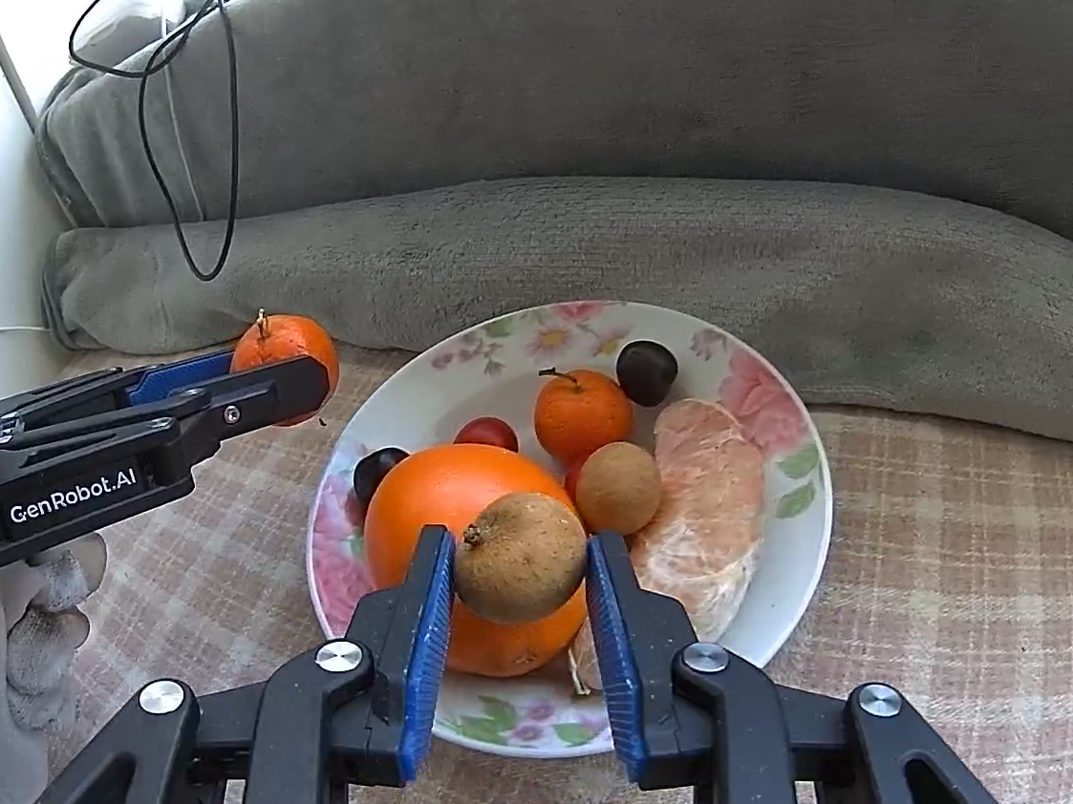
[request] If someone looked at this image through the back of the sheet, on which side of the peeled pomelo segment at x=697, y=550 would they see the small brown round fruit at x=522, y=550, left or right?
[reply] right
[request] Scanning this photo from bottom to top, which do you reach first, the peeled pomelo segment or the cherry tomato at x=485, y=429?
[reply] the peeled pomelo segment
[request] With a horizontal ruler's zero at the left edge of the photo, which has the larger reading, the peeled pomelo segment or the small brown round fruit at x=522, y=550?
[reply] the peeled pomelo segment
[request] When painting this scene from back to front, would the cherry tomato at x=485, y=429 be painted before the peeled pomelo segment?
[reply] yes
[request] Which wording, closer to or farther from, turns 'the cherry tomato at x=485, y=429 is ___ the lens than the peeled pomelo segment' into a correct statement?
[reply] farther from
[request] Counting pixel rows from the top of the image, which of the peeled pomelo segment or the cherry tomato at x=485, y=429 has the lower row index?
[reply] the cherry tomato
